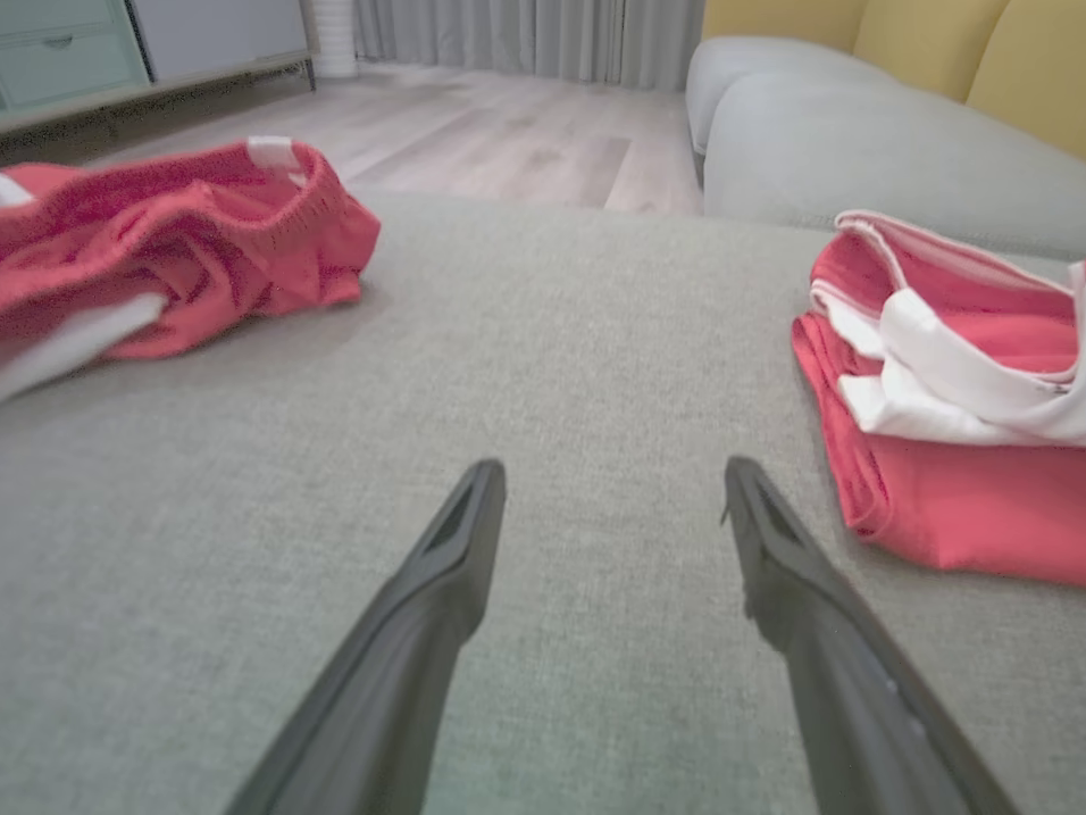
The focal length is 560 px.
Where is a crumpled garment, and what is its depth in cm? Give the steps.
Location: (113, 258)
Endpoints: (92, 170), (143, 359)
Size in pixels = sqrt((143 - 92)^2 + (359 - 170)^2) = 196 px
Actual size: about 7.5 cm
Distance = focal length * actual size / size in pixels = 560 * 7.5 / 196 = 21.4 cm
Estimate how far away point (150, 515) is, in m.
0.16
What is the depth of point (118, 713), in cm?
12.4
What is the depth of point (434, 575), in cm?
7.6
